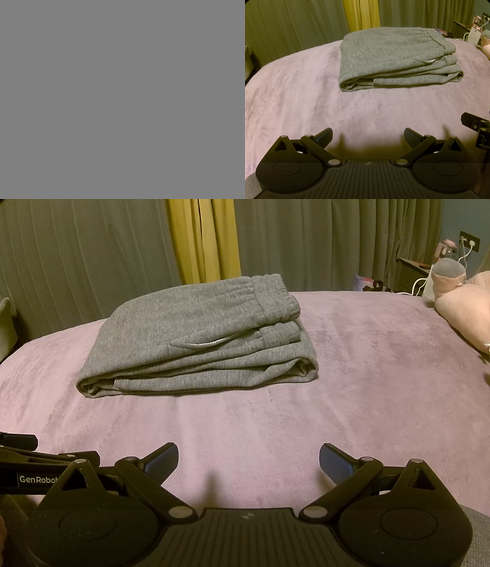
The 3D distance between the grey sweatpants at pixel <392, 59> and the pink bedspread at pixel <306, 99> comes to 9.1 in.
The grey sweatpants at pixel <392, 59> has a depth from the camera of 9.8 in.
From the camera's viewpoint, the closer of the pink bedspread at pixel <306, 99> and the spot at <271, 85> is the pink bedspread at pixel <306, 99>.
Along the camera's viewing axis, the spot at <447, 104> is 9.6 in out.
